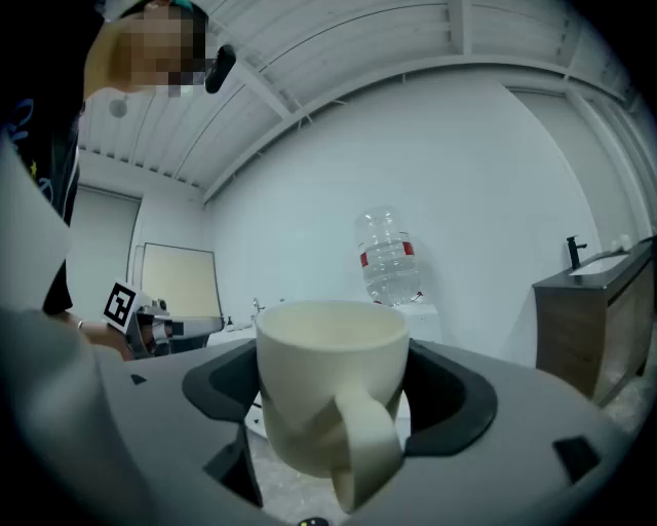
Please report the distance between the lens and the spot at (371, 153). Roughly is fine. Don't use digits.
One hundred centimetres
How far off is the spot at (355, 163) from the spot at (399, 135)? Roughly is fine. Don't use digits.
Forty-one centimetres
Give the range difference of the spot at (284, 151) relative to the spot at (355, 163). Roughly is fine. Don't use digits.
Forty centimetres
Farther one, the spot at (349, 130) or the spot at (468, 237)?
The spot at (349, 130)
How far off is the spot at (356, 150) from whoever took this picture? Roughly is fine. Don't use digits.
One hundred five centimetres
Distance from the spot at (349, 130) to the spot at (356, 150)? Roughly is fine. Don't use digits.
Twenty-seven centimetres
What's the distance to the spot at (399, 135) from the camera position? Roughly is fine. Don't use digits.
Ninety centimetres
